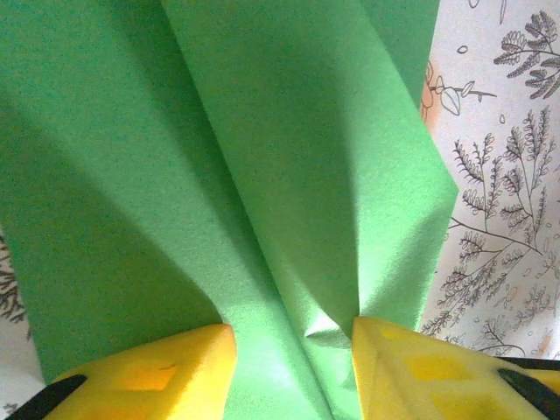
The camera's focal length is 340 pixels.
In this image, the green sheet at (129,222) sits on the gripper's left.
